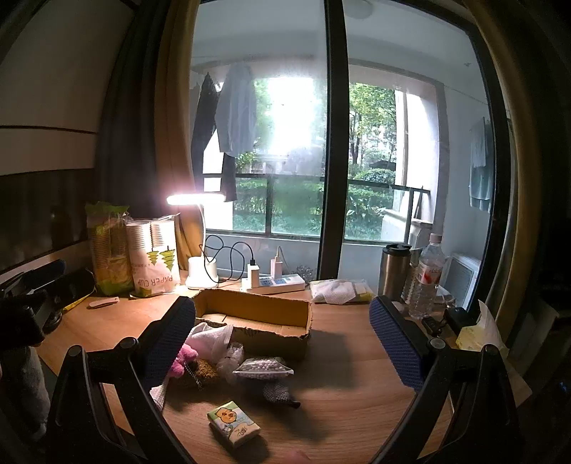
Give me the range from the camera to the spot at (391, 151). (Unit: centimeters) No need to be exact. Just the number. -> 178
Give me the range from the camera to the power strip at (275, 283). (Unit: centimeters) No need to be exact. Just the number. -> 66
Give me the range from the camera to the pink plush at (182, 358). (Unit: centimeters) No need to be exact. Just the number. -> 29
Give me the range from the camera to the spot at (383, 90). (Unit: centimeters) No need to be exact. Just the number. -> 159
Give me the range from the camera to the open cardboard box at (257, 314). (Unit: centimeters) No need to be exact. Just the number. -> 49
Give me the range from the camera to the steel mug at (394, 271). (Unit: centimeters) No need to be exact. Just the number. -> 55
